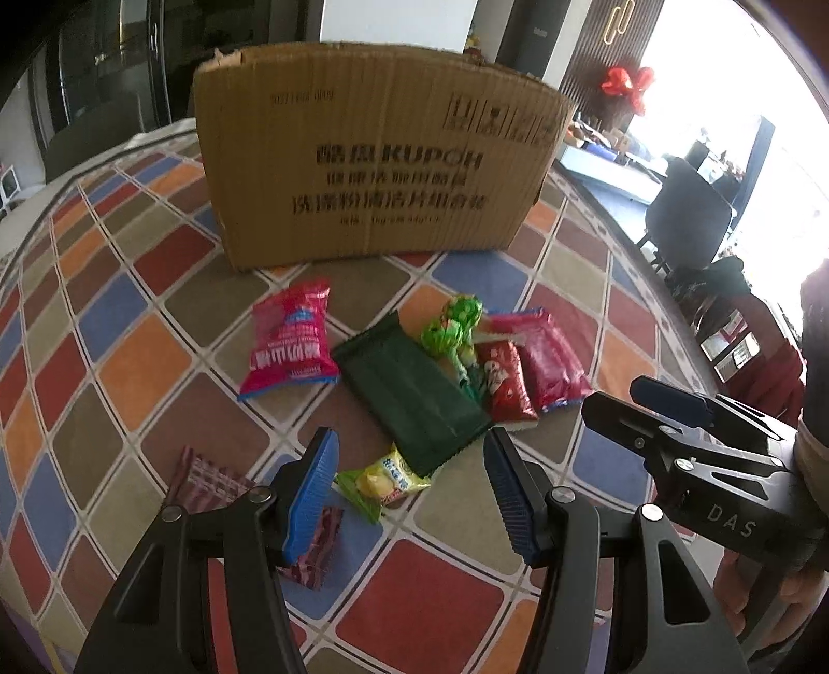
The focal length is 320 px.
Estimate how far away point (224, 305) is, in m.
0.19
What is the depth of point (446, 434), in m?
0.16
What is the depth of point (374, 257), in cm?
23.5
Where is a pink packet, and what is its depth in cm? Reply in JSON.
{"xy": [289, 321], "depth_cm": 16.2}
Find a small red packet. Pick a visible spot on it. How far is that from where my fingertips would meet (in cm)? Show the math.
Where the fingertips would meet: pixel (410, 436), depth ≈ 13.1 cm
Small red packet: pixel (511, 410), depth ≈ 17.1 cm
Forward = object depth − fingertip depth = 17.1 − 13.1 = 4.0 cm
Right of the fingertips ≈ 5.7 cm
Down from the fingertips ≈ -0.2 cm
Straight-line distance = √(forward² + right² + down²) = √(4.0² + 5.7² + (-0.2)²) = 7.0 cm
